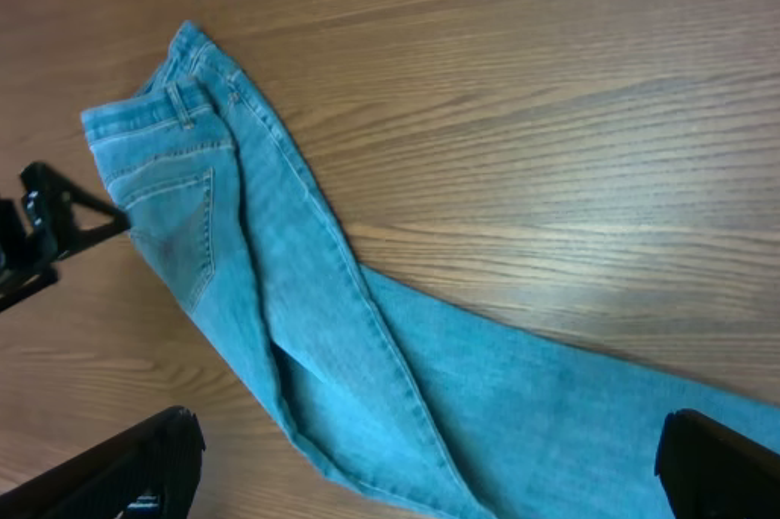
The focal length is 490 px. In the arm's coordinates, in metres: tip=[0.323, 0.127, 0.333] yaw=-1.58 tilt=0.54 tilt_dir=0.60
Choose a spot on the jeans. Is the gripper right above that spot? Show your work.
Jeans: pixel (486, 425)
Spot straight below the gripper: (560, 299)
Offset right in the picture ≈ -0.063 m
Offset up in the picture ≈ -0.115 m
Picture right, in the arm's axes = (cos(yaw), sin(yaw)) = (cos(-1.58), sin(-1.58)) = (-0.009, -1.000)
Picture up, in the arm's axes = (-sin(yaw), cos(yaw)) = (1.000, -0.009)
Move = offset right × picture right + offset up × picture up = -0.063 × (-0.009, -1.000) + (-0.115) × (1.000, -0.009) = (-0.114, 0.064) m
Target = tip + move = (0.323, 0.127) + (-0.114, 0.064) = (0.209, 0.191) m
Distance to move = √((-0.114)² + 0.064²) = 0.131 m
Lined up (within 0.02 m)? 0.131 ≥ 0.02, so no
